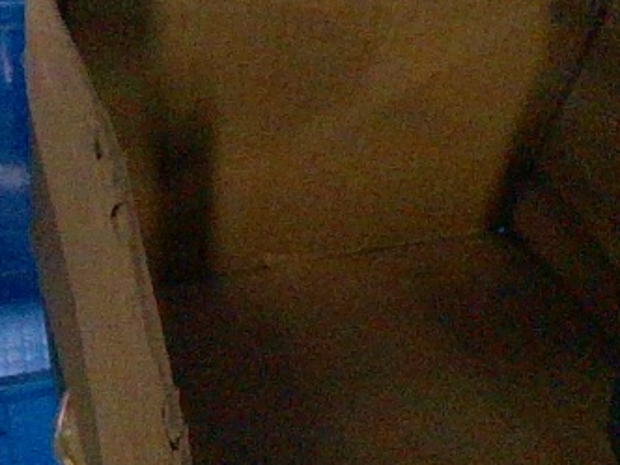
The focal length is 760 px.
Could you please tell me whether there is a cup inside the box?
No, there is no cup visible inside the box.
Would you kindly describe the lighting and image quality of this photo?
Dim, grainy and slightly blurry.
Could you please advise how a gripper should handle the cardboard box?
Please grip its wall gently and avoid squeezing hard, as cardboard can crease or tear.
What is the distance between the camera and the point at (389,329) (m)?
~0.441 meters.
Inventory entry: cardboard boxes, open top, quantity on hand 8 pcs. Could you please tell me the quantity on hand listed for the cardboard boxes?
8 pcs
